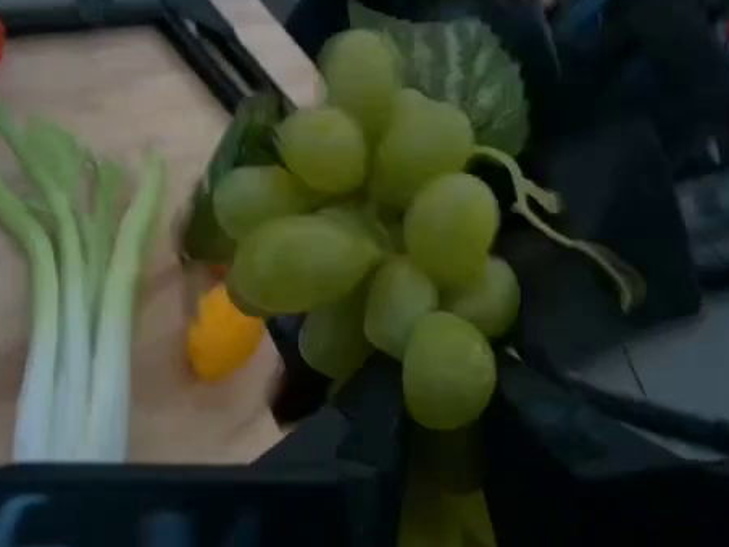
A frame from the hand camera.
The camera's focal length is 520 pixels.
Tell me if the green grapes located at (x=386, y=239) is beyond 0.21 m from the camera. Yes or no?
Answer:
No.
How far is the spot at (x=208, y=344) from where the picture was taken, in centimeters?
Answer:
39.7 cm.
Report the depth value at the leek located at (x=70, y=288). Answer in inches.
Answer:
14.4 in.
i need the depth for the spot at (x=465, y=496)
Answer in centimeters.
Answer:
9.2 cm.
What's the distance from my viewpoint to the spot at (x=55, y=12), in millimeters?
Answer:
496 mm.
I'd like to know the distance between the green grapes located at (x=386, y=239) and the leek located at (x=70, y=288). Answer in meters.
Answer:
0.330 m.
